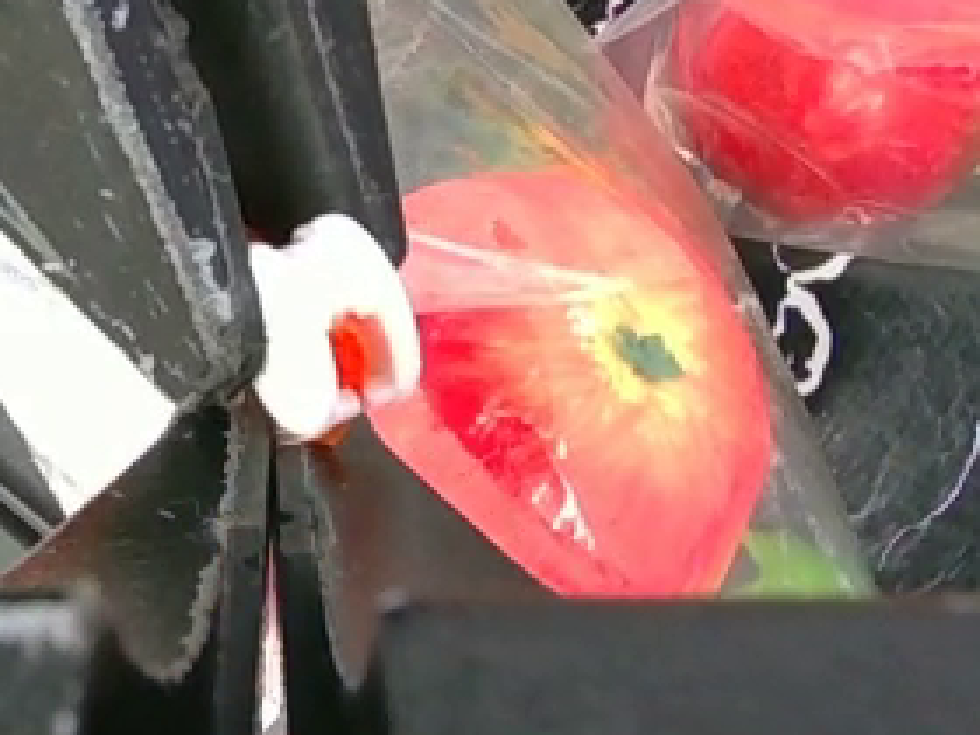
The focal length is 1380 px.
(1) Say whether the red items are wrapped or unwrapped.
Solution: The red items are wrapped in clear plastic.
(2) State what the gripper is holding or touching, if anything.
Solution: The gripper's dark jaws are closed around a small white object with an orange-red mark.
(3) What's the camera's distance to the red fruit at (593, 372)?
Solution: 18.7 cm.
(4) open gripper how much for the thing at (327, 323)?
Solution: 1.2 cm.
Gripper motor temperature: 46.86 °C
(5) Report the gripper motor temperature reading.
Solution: The gripper motor temperature is 46.86 °C.
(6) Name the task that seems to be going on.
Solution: Picking up bagged produce
